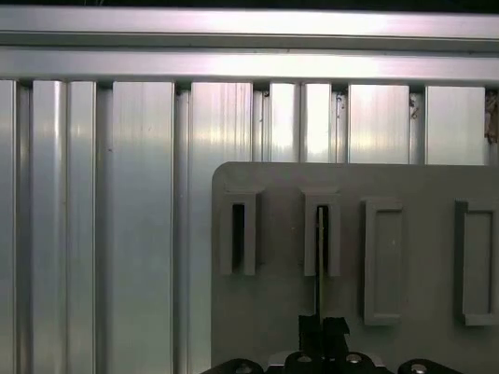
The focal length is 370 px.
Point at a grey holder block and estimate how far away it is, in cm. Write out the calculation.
Location: (478, 217)
Edges: (479, 200), (479, 325)
Apparent span = 325 - 200 = 125 px
Actual span: about 5.8 cm
Distance = focal length * actual span / apparent span = 370 * 5.8 / 125 = 17.2 cm
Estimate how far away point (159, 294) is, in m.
0.19
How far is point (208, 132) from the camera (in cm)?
18.7
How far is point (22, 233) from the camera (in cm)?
18.6
